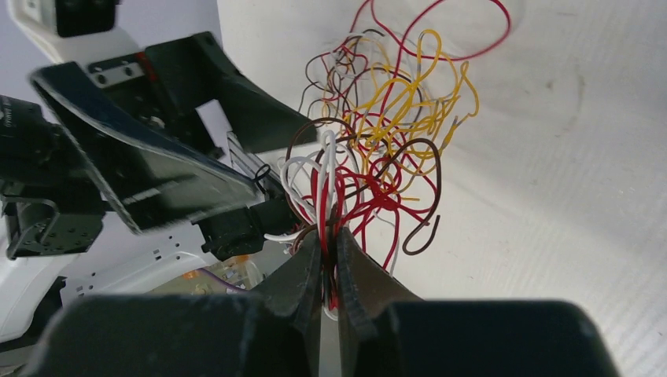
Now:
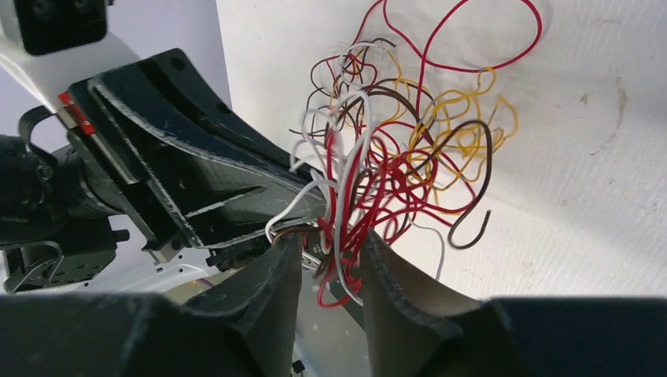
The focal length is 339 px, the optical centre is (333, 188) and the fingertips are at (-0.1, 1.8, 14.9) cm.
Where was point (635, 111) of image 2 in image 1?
[592, 96]
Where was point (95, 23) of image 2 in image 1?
[107, 17]
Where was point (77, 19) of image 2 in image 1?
[96, 12]
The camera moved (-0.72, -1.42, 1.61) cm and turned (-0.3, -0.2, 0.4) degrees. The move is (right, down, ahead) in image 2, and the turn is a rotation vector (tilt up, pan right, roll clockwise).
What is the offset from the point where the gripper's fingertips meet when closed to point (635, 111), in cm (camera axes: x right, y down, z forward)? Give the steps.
Match in image 1: (592, 96)
Lens distortion: small
Corrected for the turn = (592, 96) rotated by (0.3, 0.2, -0.4) degrees = (594, 92)
Disparity in x = 594 − 635 = -41 px
Pixels from centre = 594 − 333 = 261 px
Depth = (focal length × move right − pixels from centre × move ahead) / disparity = (339 × (-0.72) − 261 × 1.61) / (-41) = (-244.08 − 420.21) / (-41) = -664.29 / (-41) = 16.2 cm
Right of the camera ≈ 14.7 cm
Down from the camera ≈ -3.7 cm
From the fingertips = (right, down, depth) − fingertips = (14.7, -3.7, 16.2) − (-0.1, 1.8, 14.9) = (14.8, -5.5, 1.3) cm
Between the fingers? no
